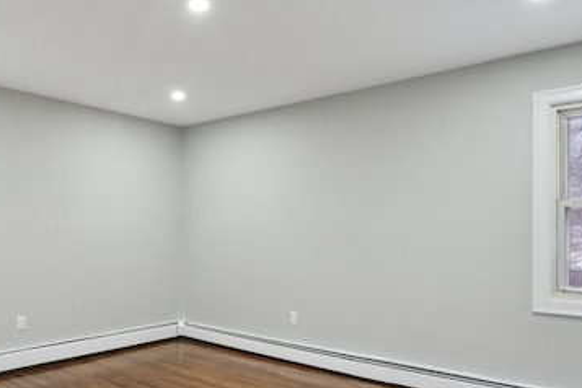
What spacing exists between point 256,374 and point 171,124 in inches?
124

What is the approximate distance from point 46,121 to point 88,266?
5.06ft

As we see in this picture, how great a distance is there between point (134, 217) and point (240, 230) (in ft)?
4.07

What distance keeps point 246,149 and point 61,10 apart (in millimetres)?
2765

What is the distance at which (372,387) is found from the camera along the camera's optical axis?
3996 millimetres

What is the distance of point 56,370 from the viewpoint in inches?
154

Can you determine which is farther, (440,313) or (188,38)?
(440,313)

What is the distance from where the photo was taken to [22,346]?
12.8 ft

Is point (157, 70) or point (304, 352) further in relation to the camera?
point (304, 352)

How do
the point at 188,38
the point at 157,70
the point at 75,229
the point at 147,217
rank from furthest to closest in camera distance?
the point at 147,217, the point at 75,229, the point at 157,70, the point at 188,38

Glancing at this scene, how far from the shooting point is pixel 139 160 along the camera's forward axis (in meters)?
5.22

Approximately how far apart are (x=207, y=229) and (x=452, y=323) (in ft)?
9.28

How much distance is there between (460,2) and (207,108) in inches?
109

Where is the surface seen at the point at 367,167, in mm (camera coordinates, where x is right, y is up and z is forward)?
(663, 233, 4438)

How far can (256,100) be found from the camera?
476cm

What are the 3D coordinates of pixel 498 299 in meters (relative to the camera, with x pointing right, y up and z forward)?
(1.53, -0.81, 3.76)

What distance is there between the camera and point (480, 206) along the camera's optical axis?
154 inches

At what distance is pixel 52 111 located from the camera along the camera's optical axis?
4.37 meters

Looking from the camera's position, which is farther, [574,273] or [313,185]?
[313,185]

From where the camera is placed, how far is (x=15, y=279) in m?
3.90

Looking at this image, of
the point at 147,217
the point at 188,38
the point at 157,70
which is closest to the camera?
the point at 188,38

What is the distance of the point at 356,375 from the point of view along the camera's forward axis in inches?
167

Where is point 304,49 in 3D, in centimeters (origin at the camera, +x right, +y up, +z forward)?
(6, 104, 351)
